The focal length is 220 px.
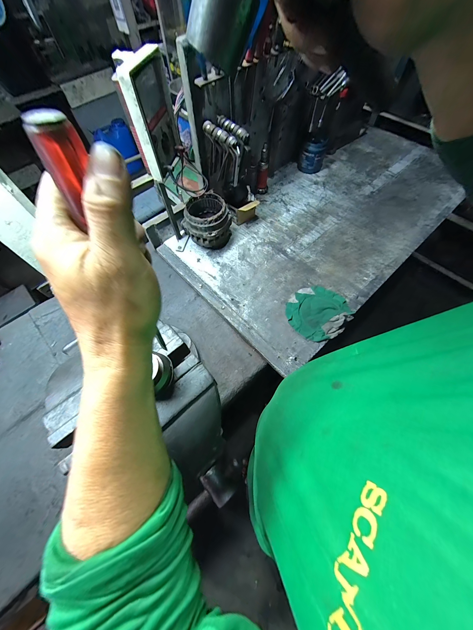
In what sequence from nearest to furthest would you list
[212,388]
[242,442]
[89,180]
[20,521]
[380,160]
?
[89,180], [212,388], [20,521], [380,160], [242,442]

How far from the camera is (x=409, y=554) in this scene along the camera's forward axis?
0.403 ft

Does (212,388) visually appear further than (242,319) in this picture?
No

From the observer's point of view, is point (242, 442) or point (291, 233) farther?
point (242, 442)

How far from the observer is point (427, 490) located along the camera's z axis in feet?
0.457

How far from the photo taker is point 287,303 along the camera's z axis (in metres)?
0.621

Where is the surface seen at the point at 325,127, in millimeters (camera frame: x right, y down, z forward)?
(316, -665, 794)

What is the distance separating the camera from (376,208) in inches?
30.88

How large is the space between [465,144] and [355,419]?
0.975 feet

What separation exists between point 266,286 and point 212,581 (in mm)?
1179

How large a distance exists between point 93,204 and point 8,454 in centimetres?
71.9

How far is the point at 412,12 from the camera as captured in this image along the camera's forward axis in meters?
0.120

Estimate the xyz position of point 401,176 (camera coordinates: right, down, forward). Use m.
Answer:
(0.629, -0.530, 0.858)

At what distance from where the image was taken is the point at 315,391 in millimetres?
288

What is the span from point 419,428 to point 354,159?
1092mm

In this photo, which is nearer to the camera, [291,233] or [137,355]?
[137,355]

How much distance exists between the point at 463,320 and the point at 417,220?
741mm

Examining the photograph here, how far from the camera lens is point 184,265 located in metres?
0.702

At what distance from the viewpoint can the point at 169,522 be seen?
16.3cm

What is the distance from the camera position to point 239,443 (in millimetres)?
1183

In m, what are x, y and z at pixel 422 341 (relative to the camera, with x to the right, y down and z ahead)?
(0.192, 0.028, 0.232)

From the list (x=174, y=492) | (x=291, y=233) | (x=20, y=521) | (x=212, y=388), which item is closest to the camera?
(x=174, y=492)

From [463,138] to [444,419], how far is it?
0.266 m
